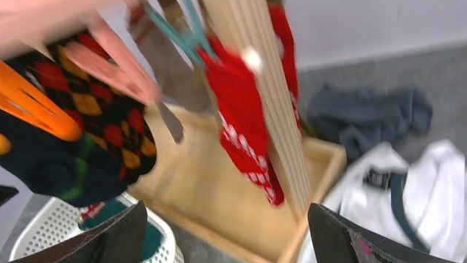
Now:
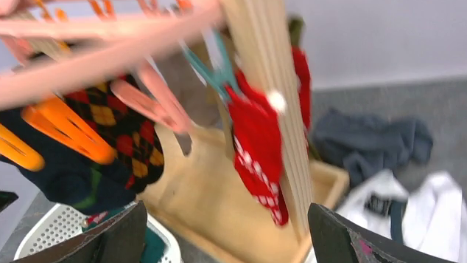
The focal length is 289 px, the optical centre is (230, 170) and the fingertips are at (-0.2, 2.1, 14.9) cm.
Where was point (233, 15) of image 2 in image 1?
out of view
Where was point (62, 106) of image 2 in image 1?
[15, 76]
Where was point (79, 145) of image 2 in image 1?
[38, 120]
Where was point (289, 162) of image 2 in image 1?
[276, 131]
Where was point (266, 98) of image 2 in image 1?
[241, 58]
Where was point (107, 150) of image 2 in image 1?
[74, 126]
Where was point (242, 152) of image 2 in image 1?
[227, 126]
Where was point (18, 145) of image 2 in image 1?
out of view
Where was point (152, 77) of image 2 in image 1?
[109, 38]
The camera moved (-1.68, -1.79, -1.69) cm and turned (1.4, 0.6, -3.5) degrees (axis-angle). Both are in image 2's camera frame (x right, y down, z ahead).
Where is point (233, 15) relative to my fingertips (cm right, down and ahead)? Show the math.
Match in image 1: out of view, so can't triangulate
Estimated depth ≈ 18.3 cm
Right of the camera = (x − centre x) × depth / focal length = (233 − 230) × 18.3 / 289 = 0.2 cm
Down from the camera = (y − centre y) × depth / focal length = (15 − 170) × 18.3 / 289 = -9.8 cm
Offset = (right, down, depth) − fingertips = (0.2, -9.8, 18.3) − (-0.2, 2.1, 14.9) = (0.4, -11.9, 3.4) cm
Would the fingertips close on that exact spot? no
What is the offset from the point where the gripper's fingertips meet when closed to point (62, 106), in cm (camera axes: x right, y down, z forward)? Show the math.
Match in image 1: (15, 76)
Lens distortion: small
Corrected for the turn = (15, 76) rotated by (-1.4, -0.6, 3.5) degrees = (18, 70)
Parallax in x = 18 − 62 = -44 px
Pixels from centre = 18 − 230 = -212 px
Depth = (focal length × move right − pixels from centre × move ahead) / parallax = (289 × (-1.68) − (-212) × (-1.69)) / (-44) = (-485.52 − 358.28) / (-44) = -843.8 / (-44) = 19.2 cm
Right of the camera = (x − centre x) × depth / focal length = (62 − 230) × 19.2 / 289 = -11.2 cm
Down from the camera = (y − centre y) × depth / focal length = (106 − 170) × 19.2 / 289 = -4.3 cm
Offset = (right, down, depth) − fingertips = (-11.2, -4.3, 19.2) − (-0.2, 2.1, 14.9) = (-11.0, -6.4, 4.3) cm
Would the fingertips close on that exact spot? no
